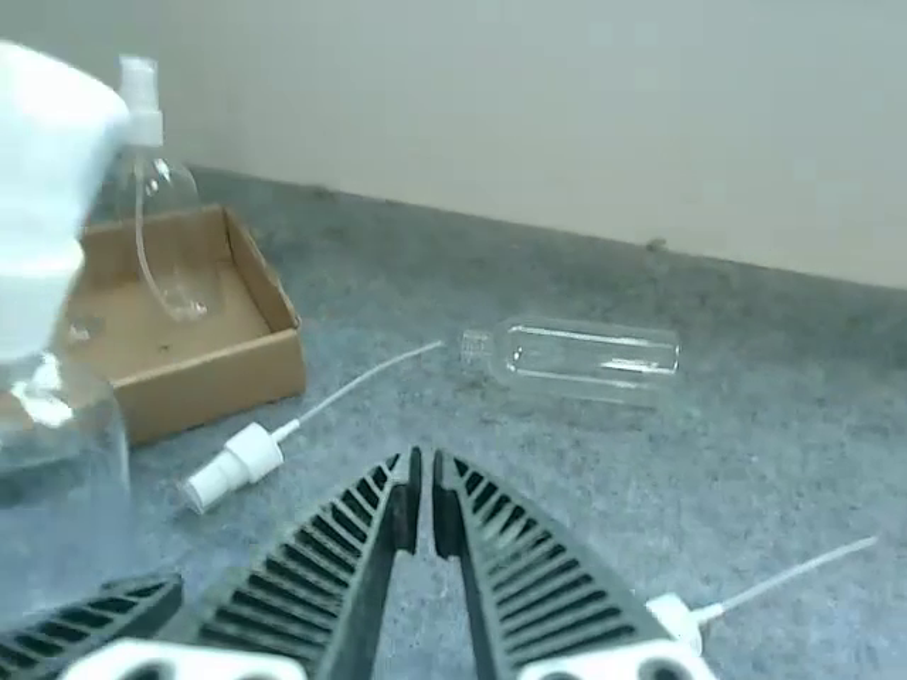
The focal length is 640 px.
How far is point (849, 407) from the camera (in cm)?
34.6
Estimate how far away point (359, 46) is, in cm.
44.6
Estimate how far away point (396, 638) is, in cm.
24.0
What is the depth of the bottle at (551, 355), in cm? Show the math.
True span ≈ 12.4 cm
Opposite edges: (461, 345), (676, 370)
Span in pixels = √((676 - 461)² + (370 - 345)²) = 216 px
Depth = focal length · true span / span in pixels = 640 · 12.4 / 216 = 36.7 cm
